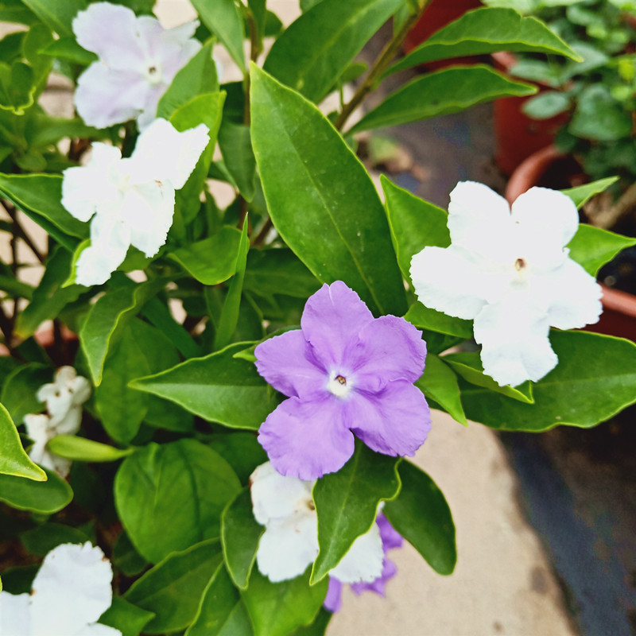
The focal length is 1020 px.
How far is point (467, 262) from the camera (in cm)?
22.7
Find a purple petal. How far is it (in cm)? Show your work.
Pixel: (307, 437)
Edges: (258, 440), (352, 435)
Size in pixels = sqrt((352 - 258)^2 + (440 - 435)^2) = 94 px
Actual size ≈ 2.0 cm
Depth = focal length * actual size / size in pixels = 1020 * 2.0 / 94 = 21.7 cm
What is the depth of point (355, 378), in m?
0.226
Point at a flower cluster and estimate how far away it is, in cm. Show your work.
Pixel: (57, 416)
Edges: (42, 465), (71, 366)
Size in pixels = sqrt((71 - 42)^2 + (465 - 366)^2) = 103 px
Actual size ≈ 2.9 cm
Depth = focal length * actual size / size in pixels = 1020 * 2.9 / 103 = 28.7 cm
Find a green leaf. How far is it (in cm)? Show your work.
Pixel: (323, 195)
Edges: (254, 67), (387, 312)
Size in pixels = sqrt((387 - 254)^2 + (312 - 67)^2) = 279 px
Actual size ≈ 6.6 cm
Depth = focal length * actual size / size in pixels = 1020 * 6.6 / 279 = 24.1 cm
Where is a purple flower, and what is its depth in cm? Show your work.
Pixel: (343, 385)
Edges: (296, 476), (384, 316)
Size in pixels = sqrt((384 - 296)^2 + (476 - 316)^2) = 183 px
Actual size ≈ 4.0 cm
Depth = focal length * actual size / size in pixels = 1020 * 4.0 / 183 = 22.3 cm
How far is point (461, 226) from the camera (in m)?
0.227
